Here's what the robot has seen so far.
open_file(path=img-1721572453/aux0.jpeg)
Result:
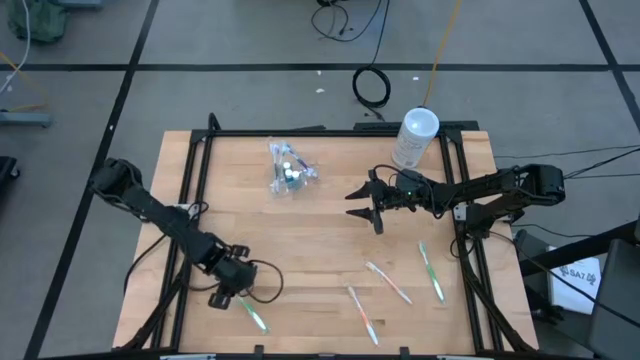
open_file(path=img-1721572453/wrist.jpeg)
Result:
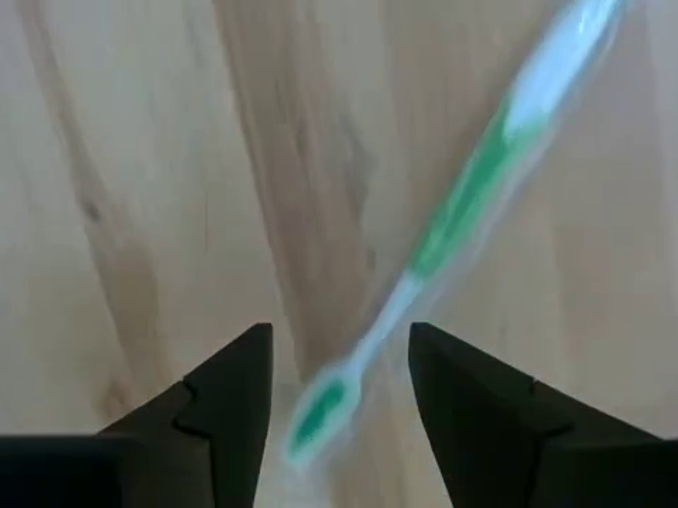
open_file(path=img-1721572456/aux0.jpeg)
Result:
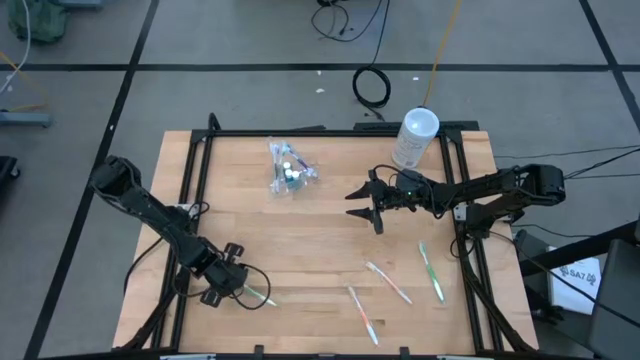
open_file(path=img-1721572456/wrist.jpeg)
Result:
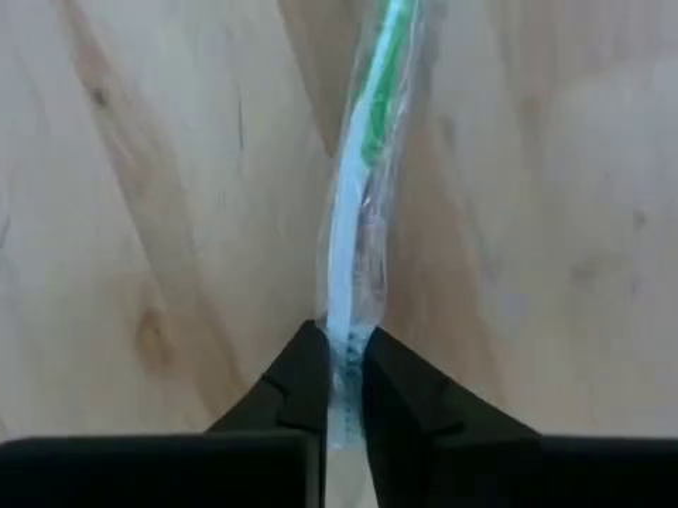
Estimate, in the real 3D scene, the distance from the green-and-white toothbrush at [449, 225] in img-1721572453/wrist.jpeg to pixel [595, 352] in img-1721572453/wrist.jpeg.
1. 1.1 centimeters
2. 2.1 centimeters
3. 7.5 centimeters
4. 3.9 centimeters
3. 7.5 centimeters
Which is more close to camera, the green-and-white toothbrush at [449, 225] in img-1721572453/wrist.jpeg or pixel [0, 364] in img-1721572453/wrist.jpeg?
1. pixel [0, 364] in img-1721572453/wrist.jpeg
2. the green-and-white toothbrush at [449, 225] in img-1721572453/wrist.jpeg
1. pixel [0, 364] in img-1721572453/wrist.jpeg
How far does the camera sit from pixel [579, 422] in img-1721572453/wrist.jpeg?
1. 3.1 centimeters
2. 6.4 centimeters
2. 6.4 centimeters
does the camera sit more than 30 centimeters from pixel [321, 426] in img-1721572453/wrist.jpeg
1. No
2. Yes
1. No
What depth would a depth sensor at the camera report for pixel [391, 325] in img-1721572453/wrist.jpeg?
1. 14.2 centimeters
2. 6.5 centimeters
1. 14.2 centimeters
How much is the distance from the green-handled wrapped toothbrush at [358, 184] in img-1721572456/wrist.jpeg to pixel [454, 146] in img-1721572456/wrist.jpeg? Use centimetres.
2.4 centimeters
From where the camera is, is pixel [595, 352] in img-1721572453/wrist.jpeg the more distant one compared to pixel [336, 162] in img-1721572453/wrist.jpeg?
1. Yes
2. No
1. Yes
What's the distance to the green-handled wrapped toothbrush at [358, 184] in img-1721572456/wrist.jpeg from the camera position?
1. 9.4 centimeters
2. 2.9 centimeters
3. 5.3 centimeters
1. 9.4 centimeters
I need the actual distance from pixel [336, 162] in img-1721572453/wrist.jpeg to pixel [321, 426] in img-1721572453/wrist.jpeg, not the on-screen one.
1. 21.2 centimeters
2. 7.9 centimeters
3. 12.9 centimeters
2. 7.9 centimeters
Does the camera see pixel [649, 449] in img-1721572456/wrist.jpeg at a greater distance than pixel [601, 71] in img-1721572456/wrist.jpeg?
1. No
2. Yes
1. No
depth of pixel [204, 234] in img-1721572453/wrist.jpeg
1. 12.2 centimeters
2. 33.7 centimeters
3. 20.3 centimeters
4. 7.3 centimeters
1. 12.2 centimeters
